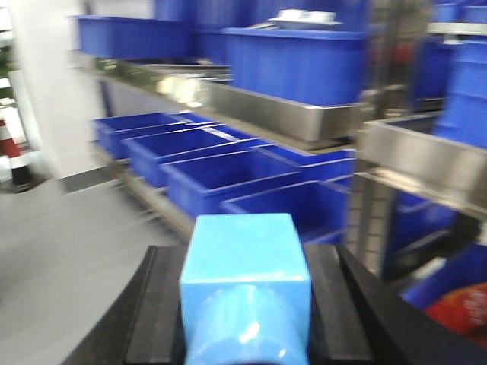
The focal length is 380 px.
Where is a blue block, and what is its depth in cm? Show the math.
Position in the image: (246, 280)
Edge pixels: (181, 289), (310, 289)
Span in the image = 310 − 181 = 129 px
Physical span ≈ 3.1 cm
Depth = focal length × physical span ÷ span in the image = 380 × 3.1 ÷ 129 = 9.1 cm
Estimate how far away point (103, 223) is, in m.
2.066
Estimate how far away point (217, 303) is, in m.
0.087
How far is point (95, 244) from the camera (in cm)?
190.5
